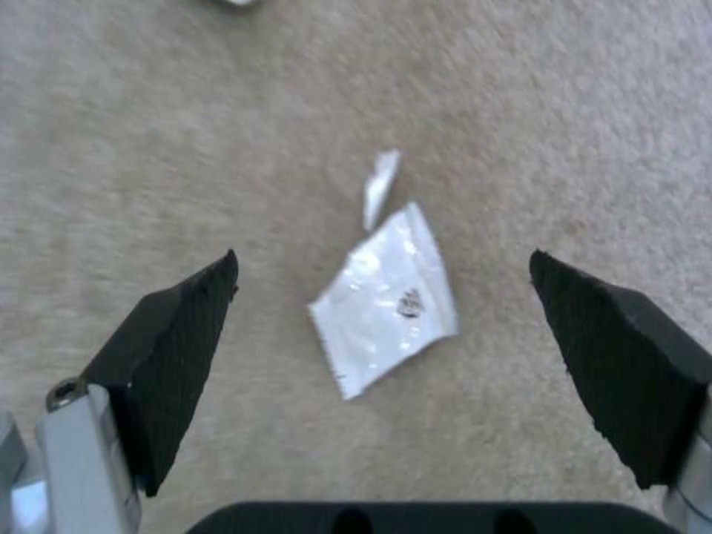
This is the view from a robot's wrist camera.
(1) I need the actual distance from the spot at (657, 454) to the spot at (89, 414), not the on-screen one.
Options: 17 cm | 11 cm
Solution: 11 cm
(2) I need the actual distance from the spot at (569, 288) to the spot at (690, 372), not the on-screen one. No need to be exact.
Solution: 4 cm
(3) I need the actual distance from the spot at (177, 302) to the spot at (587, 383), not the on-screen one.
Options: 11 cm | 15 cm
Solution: 11 cm
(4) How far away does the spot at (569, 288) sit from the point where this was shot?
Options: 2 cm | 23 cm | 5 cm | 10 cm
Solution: 10 cm
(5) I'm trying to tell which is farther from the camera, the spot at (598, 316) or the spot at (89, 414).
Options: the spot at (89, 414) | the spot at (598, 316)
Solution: the spot at (598, 316)
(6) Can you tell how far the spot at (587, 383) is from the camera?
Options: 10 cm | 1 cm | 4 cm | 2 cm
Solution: 10 cm
